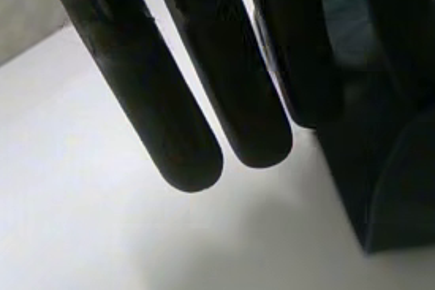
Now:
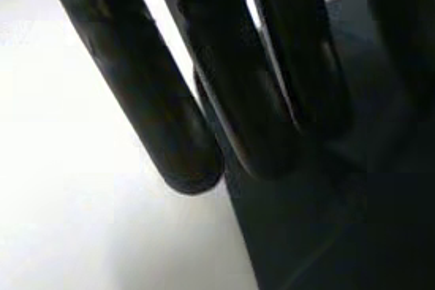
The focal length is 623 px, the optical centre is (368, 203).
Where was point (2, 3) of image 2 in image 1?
out of view
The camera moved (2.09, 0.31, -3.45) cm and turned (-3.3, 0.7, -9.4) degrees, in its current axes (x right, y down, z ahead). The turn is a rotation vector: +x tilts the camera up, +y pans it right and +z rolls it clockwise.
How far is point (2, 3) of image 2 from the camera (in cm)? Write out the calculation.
Same point in image 1: out of view, so can't triangulate
Estimated depth ~ 43.6 cm
